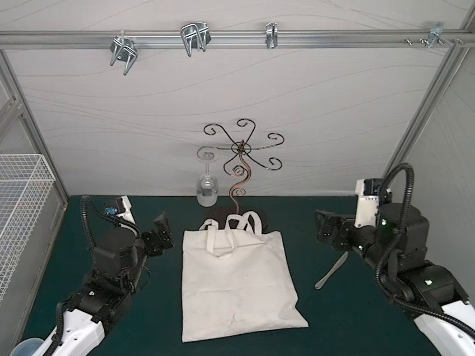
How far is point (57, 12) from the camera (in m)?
0.797
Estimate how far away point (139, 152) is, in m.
1.092
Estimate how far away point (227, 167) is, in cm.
85.6
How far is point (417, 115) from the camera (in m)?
1.005
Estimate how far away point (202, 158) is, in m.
0.879
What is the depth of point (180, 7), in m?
0.789
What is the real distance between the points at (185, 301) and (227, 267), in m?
0.167
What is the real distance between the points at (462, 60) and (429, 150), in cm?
24.5
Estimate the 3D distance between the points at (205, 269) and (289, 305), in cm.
26.8
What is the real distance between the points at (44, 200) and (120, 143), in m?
0.398
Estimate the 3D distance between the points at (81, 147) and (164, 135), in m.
0.276
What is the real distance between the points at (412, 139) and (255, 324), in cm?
77.5
